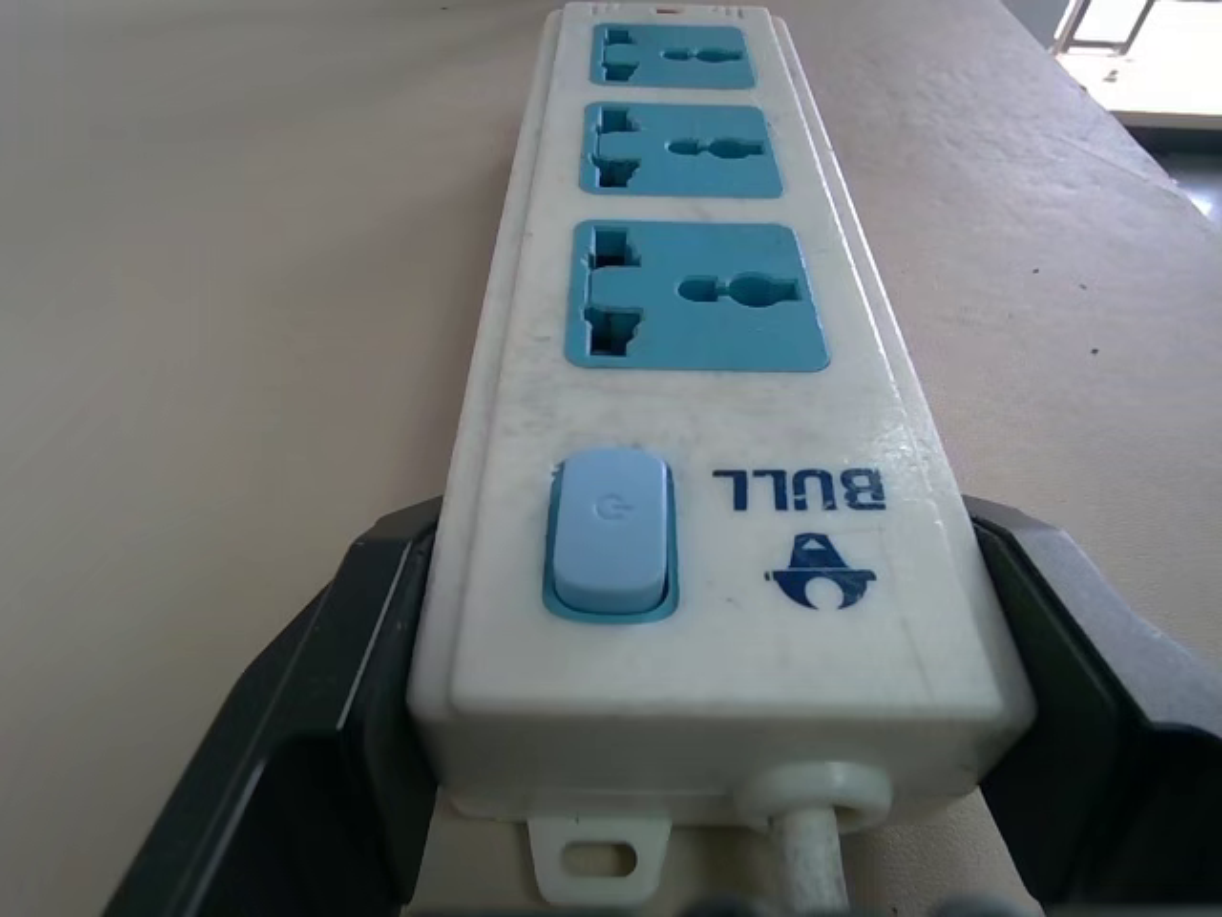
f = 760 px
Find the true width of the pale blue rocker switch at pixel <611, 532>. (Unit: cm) approx. 1.3 cm
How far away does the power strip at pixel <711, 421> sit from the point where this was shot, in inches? approx. 3.4 in
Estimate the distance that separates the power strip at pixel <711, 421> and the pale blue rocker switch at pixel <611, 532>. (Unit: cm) approx. 2.1 cm
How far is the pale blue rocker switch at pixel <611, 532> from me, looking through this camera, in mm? approx. 73 mm
